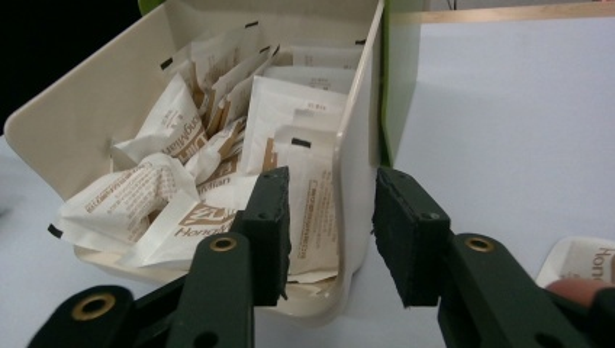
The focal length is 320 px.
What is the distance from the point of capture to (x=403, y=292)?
0.079m

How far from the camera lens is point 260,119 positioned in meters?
0.159

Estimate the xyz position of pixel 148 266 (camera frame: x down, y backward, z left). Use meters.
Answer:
(0.036, -0.122, 0.062)

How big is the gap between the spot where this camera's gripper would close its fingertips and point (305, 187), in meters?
0.029

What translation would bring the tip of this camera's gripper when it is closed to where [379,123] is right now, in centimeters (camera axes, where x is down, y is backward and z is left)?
(-3.1, -4.5, -2.7)

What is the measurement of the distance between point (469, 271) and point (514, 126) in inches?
8.22

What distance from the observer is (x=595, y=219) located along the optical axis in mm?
168

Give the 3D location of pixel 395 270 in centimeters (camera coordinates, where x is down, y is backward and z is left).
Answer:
(2.6, -8.4, -2.4)

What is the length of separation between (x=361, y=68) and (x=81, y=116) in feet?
0.436

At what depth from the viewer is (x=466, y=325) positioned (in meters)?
0.065

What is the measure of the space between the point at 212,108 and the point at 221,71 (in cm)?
2.3

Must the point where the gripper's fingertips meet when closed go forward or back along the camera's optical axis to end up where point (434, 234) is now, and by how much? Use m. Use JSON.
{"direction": "back", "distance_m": 0.040}

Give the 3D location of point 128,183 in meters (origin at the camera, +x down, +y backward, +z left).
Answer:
(0.005, -0.147, 0.084)

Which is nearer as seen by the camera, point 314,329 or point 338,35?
point 314,329

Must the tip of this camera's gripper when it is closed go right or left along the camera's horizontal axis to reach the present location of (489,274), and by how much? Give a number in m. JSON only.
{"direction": "right", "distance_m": 0.026}

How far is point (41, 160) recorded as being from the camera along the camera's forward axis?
13.3 centimetres

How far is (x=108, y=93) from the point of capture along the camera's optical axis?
157mm

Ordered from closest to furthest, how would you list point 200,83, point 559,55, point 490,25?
point 200,83 → point 559,55 → point 490,25

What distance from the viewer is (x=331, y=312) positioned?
116 mm

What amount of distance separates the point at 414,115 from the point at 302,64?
112mm

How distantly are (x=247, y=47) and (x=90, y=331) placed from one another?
0.567 feet

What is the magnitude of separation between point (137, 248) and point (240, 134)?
0.294 ft

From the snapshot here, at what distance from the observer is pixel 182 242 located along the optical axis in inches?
4.96

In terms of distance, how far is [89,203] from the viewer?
0.464ft

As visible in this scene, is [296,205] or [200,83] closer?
[296,205]

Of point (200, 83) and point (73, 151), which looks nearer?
point (73, 151)

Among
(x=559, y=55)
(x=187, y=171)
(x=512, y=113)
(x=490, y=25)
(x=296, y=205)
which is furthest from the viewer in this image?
(x=490, y=25)
